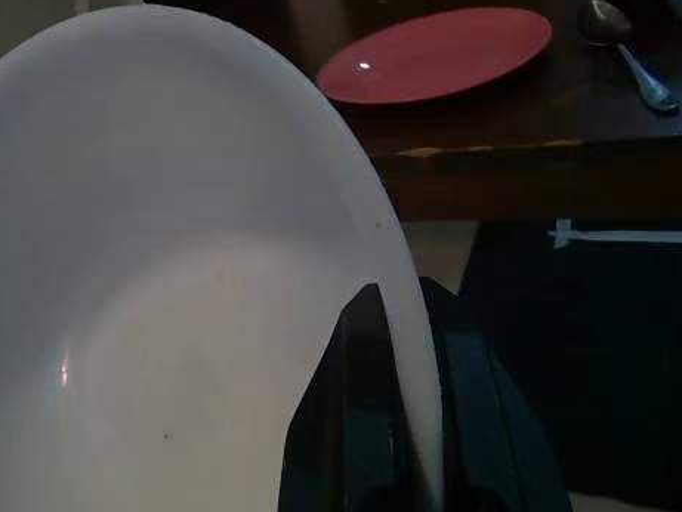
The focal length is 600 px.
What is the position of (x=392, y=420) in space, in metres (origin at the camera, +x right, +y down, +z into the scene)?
(0.006, 0.019, 0.070)

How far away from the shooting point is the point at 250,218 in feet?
0.416

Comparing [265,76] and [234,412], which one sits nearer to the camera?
[265,76]

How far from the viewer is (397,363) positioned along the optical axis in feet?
0.247

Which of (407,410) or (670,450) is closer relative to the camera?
(407,410)

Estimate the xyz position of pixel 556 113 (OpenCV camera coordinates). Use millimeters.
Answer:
(135, -89, 375)

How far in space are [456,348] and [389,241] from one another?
0.016m

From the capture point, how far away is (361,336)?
7.8 centimetres

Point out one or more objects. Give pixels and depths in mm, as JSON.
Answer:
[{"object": "white bowl", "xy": [122, 317], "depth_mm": 144}]

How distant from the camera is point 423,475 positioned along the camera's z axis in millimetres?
72

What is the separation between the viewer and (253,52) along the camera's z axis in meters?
0.088

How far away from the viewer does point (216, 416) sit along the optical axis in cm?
12.7

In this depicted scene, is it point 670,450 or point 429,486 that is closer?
point 429,486

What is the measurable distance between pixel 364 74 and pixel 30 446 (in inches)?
17.14

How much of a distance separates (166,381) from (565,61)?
1.298ft

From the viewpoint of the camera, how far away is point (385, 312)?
0.264 feet

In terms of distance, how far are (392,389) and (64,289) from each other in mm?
105

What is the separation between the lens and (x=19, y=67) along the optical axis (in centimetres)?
11.3
